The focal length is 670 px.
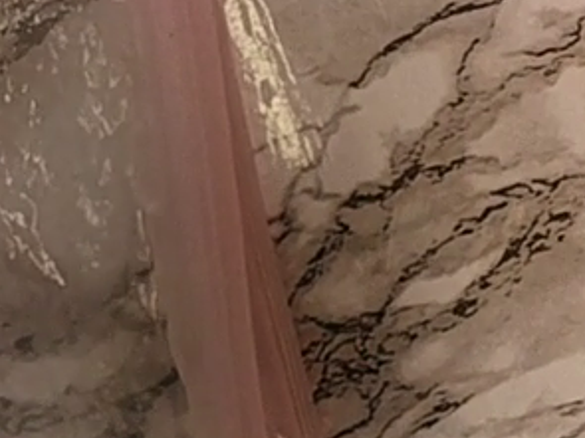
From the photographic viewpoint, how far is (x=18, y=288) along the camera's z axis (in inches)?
4.85

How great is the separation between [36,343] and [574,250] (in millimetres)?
106

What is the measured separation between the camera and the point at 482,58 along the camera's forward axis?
0.122 m

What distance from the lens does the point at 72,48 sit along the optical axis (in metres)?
0.123

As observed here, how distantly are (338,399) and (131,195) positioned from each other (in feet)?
0.179

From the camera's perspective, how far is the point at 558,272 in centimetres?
12.2

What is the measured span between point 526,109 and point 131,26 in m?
0.076

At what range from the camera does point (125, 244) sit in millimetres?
123

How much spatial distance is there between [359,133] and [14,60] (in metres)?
0.069

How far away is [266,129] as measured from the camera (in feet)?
0.402

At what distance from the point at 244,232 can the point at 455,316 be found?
4.2cm

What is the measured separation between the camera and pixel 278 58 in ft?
0.402

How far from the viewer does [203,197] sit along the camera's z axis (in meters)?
0.123

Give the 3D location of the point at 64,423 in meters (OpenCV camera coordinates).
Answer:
(-0.045, 0.040, 0.123)

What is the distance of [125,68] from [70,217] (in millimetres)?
30

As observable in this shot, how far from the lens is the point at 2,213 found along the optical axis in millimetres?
123

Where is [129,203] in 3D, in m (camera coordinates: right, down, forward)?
(-0.030, -0.003, 0.123)

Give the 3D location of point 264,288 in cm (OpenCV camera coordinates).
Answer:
(-0.5, 1.3, 12.3)
